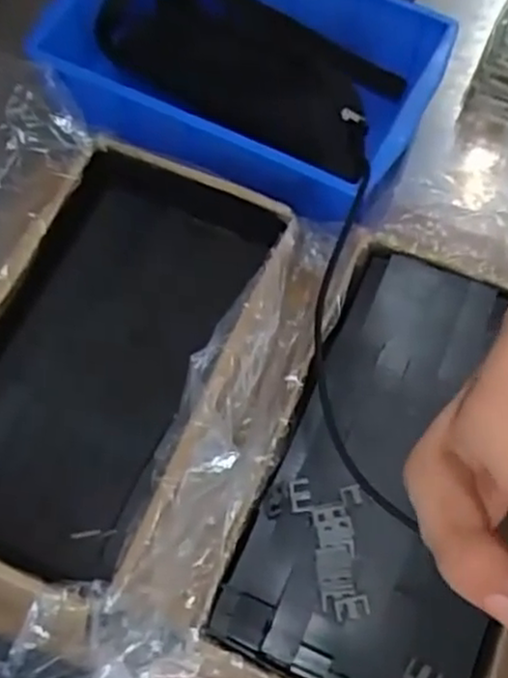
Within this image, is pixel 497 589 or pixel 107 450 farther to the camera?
pixel 107 450

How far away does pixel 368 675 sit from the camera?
0.50 metres

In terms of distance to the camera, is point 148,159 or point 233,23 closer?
point 148,159

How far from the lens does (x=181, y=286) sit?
672mm

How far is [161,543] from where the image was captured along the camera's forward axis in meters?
0.53

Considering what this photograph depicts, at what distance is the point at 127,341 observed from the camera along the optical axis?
2.151 feet

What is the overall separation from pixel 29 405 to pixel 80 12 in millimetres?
446

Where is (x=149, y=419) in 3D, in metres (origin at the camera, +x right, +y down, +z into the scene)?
(-0.092, 0.071, 0.637)

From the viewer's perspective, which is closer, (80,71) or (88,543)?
(88,543)

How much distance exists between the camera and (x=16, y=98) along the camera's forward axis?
651 millimetres

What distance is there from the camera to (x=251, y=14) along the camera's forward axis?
807mm

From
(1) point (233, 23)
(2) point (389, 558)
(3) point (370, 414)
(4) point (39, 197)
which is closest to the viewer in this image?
(2) point (389, 558)

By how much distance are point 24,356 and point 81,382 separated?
0.06 metres

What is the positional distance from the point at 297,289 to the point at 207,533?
233mm

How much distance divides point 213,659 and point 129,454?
0.20 metres

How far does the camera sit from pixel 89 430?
0.64 metres

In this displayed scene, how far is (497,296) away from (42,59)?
0.47 m

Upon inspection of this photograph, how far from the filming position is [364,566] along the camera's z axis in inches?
20.77

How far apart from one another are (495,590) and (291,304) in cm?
49.8

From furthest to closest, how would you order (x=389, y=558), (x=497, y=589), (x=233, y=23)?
(x=233, y=23) → (x=389, y=558) → (x=497, y=589)

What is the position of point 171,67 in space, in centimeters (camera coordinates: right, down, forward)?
(-8.5, -28.2, 77.4)

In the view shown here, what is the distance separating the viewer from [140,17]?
2.518 feet

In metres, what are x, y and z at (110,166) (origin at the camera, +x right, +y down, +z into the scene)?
(-0.133, -0.159, 0.688)
